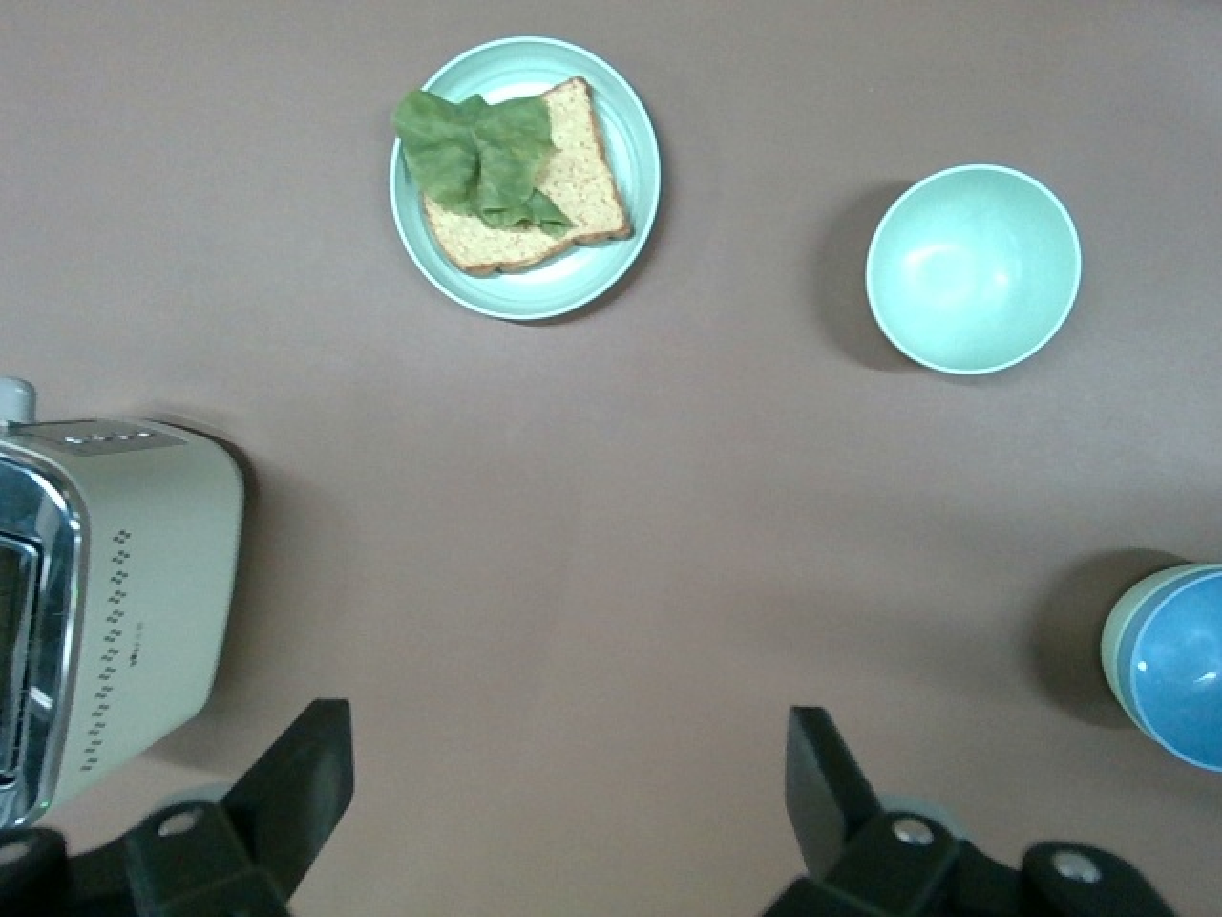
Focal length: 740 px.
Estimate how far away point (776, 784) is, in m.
0.584
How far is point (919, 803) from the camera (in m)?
0.574
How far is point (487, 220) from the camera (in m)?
0.531
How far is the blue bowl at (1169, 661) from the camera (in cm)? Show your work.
Actual span ≈ 11.2 cm
Edges: (1160, 572), (1160, 744)
Span in pixels = 744 − 572 = 172 px
Depth = focal length × actual span / span in pixels = 740 × 11.2 / 172 = 48.2 cm
